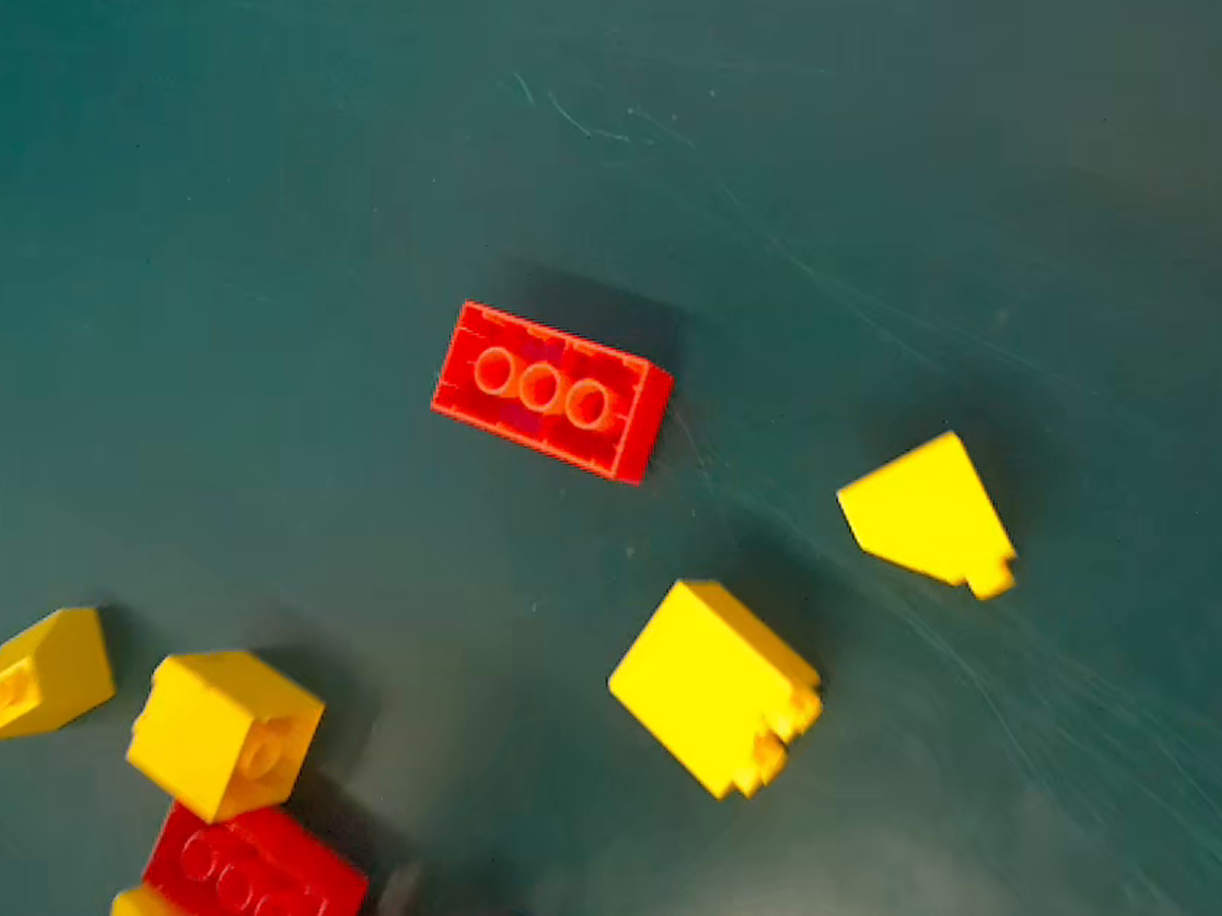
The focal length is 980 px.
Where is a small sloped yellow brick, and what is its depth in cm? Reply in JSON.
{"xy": [45, 679], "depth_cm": 31.9}
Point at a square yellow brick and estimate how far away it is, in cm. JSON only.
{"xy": [228, 721], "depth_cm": 28.4}
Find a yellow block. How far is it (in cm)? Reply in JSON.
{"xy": [924, 515], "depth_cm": 22.4}
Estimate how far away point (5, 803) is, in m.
0.351
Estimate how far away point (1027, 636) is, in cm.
24.5
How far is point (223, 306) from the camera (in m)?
0.342
